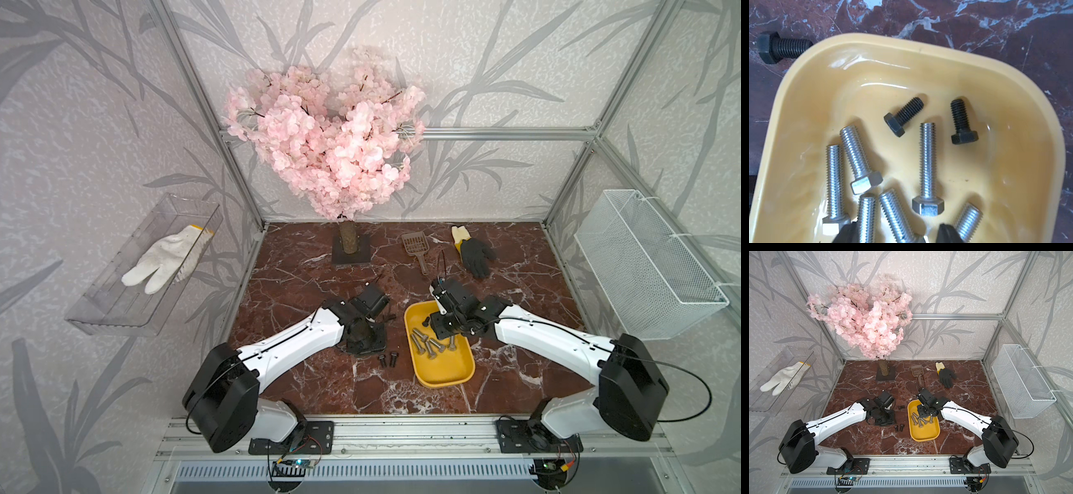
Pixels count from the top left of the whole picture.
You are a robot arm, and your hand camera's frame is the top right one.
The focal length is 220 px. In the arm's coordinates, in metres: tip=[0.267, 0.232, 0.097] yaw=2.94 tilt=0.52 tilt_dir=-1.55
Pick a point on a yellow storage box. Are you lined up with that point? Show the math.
Yellow storage box: at (1028, 182)
Where the gripper would land: (910, 179)
Gap right in the picture ≈ 0.073 m
Gap up in the picture ≈ 0.013 m
Picture right, in the arm's axes = (cos(yaw), sin(yaw)) = (cos(2.94), sin(2.94)) = (-0.980, 0.200)
Picture up, in the arm's axes = (-sin(yaw), cos(yaw)) = (-0.200, -0.980)
Move = gap right × picture right + gap up × picture up = 0.073 × (-0.980, 0.200) + 0.013 × (-0.200, -0.980) = (-0.074, 0.002) m
Goal = tip + move = (0.267, 0.232) + (-0.074, 0.002) = (0.193, 0.234) m
Distance to move = √((-0.074)² + 0.002²) = 0.074 m
Lined up (within 0.02 m)? 0.074 ≥ 0.02, so no
